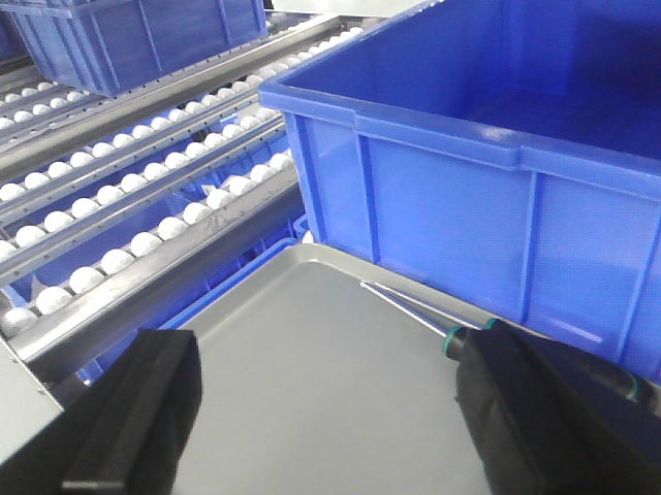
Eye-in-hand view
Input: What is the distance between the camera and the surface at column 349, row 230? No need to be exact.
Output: 48 cm.
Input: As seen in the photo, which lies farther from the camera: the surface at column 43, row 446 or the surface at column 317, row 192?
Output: The more distant is the surface at column 317, row 192.
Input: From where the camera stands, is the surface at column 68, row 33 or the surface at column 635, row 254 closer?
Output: The surface at column 635, row 254 is nearer.
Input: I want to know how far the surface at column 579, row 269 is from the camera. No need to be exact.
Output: That's 33 cm.
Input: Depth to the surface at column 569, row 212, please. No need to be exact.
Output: Approximately 31 cm.
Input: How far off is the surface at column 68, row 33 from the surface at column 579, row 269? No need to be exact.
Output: About 88 cm apart.
